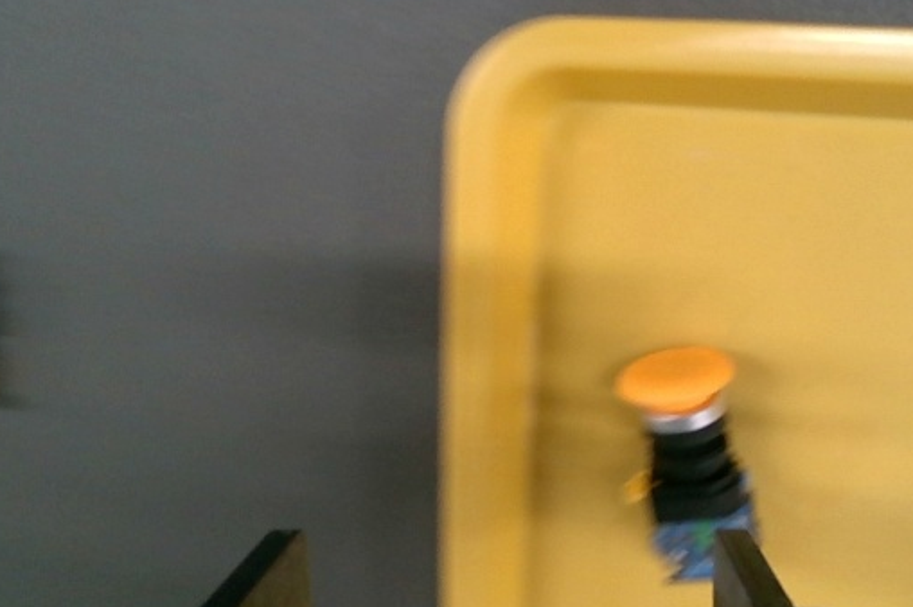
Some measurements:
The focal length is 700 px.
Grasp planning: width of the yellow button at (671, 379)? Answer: 0.037 metres
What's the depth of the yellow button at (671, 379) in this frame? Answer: 0.228 metres
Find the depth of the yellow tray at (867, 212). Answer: 0.228 metres
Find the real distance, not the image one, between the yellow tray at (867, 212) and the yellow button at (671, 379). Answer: 0.085 metres
